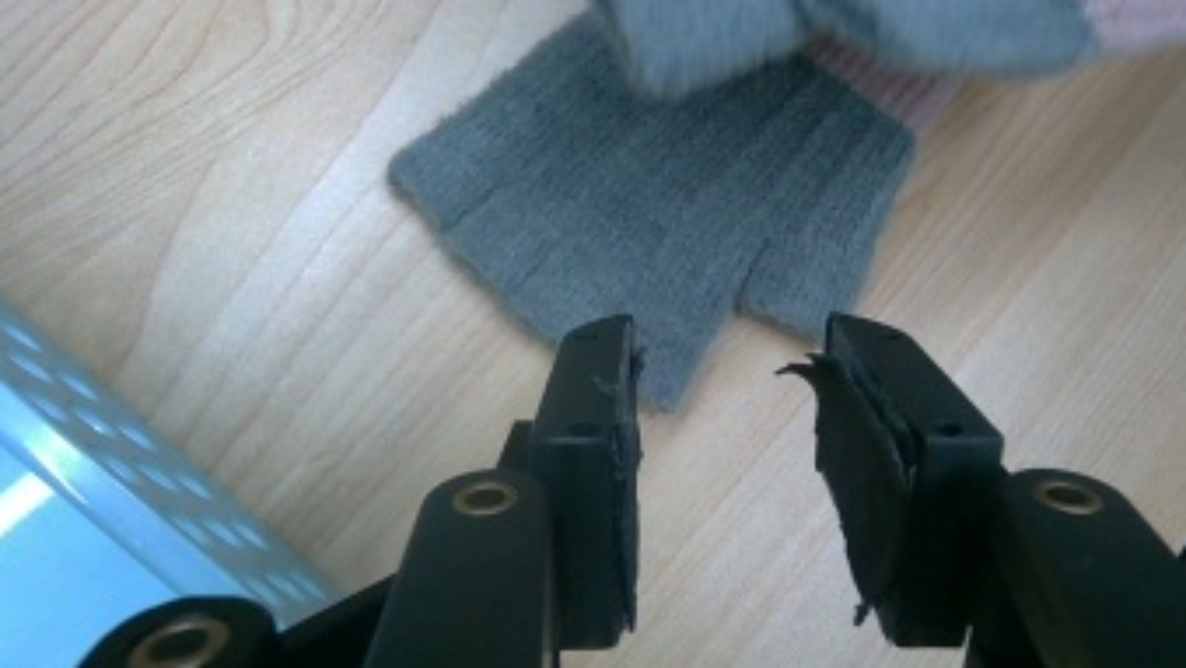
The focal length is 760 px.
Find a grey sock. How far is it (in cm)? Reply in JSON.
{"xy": [620, 204], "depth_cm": 19.3}
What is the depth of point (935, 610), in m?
0.083
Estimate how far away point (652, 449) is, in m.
0.191
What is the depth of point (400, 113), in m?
0.194
